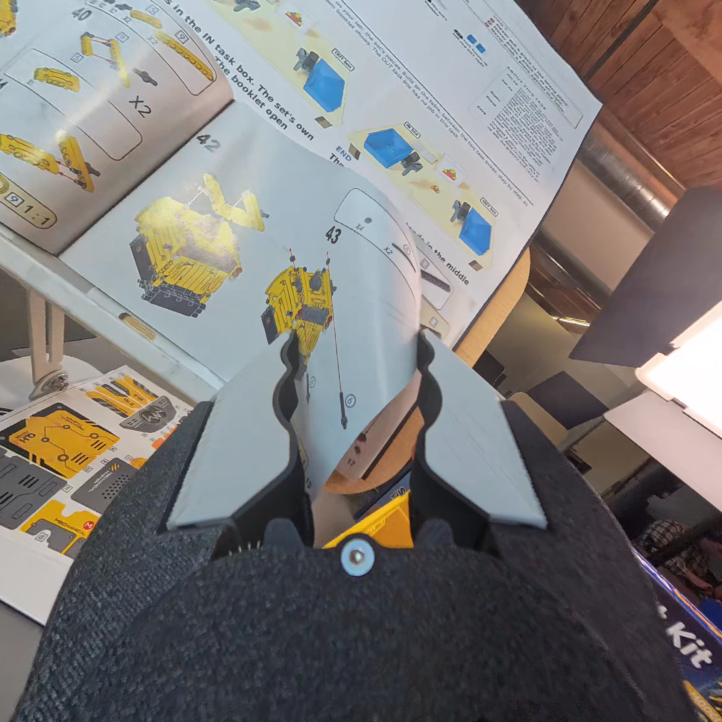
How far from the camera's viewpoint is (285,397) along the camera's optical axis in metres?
0.098

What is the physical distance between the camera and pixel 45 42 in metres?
0.145

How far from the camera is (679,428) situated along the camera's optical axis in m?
0.330

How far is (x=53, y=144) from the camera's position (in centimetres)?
13.7

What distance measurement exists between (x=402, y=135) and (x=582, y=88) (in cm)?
20.3

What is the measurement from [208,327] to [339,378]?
0.082 m

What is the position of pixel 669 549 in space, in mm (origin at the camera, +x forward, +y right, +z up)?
(1468, 1495, -914)

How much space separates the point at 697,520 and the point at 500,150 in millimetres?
1414

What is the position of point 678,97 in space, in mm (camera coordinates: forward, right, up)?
(2380, 2492, 2070)

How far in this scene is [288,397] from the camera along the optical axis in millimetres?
101

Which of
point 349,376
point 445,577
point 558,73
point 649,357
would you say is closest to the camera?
point 445,577

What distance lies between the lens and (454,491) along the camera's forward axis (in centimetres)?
6.6

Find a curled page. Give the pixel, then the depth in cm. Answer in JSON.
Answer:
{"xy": [363, 312], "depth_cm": 13.2}

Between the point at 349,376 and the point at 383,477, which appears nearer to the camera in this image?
the point at 349,376

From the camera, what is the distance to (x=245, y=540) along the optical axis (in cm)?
6.5

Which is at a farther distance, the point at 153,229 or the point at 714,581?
the point at 714,581

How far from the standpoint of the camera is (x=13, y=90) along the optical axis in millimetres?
140

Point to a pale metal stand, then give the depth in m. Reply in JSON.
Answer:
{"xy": [97, 308], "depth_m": 0.140}

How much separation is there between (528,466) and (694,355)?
0.363m
